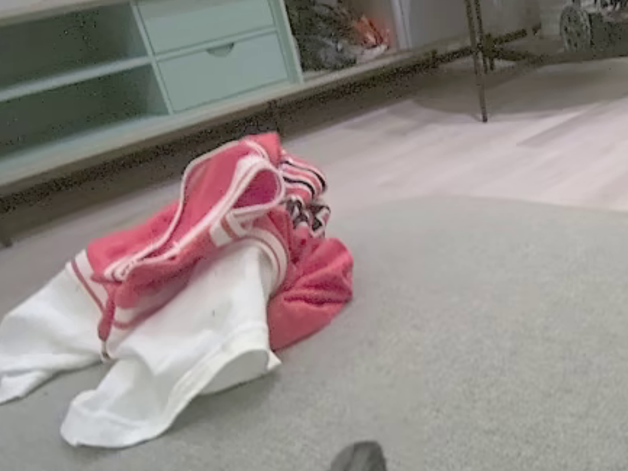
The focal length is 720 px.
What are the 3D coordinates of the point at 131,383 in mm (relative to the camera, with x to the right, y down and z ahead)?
(-86, 72, 373)

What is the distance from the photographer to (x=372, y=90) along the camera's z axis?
3144 mm

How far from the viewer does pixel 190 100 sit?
2374 mm

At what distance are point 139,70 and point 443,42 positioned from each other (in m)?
1.145

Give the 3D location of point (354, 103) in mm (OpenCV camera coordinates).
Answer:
(167, -489, 2938)

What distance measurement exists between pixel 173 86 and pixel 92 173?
541 mm

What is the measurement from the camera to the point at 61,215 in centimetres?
229.5

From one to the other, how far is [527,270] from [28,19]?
198.0 cm

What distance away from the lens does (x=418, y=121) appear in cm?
254.3

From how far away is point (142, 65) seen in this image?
2.313 metres

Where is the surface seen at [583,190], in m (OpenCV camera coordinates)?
(0.613, -0.119, 1.631)

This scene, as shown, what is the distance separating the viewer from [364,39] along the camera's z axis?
283.5cm

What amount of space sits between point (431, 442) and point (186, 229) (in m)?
0.209

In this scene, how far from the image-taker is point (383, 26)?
2.848 m

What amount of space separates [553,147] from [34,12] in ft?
4.393

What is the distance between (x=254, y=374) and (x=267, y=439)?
3.8cm

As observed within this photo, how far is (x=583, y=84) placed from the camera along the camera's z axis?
2.604m

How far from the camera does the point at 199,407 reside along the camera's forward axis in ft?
1.179
